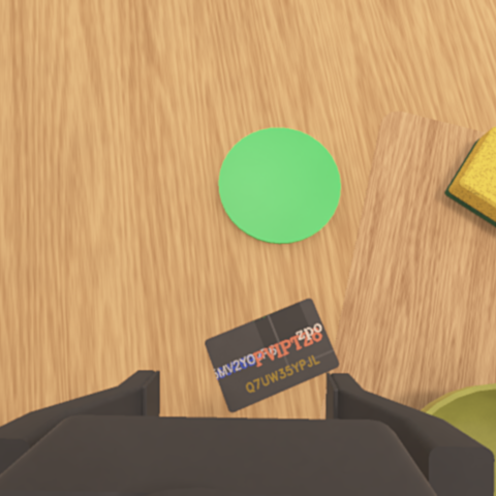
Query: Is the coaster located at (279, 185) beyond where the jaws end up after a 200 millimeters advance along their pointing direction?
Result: no
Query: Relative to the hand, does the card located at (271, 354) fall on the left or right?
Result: right
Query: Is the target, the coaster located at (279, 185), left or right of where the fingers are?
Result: right
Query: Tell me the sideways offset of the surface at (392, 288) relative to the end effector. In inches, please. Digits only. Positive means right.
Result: 4.2
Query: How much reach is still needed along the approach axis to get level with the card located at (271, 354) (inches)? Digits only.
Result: 4.2
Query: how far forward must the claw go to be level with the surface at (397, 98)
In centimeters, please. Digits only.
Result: 16.1
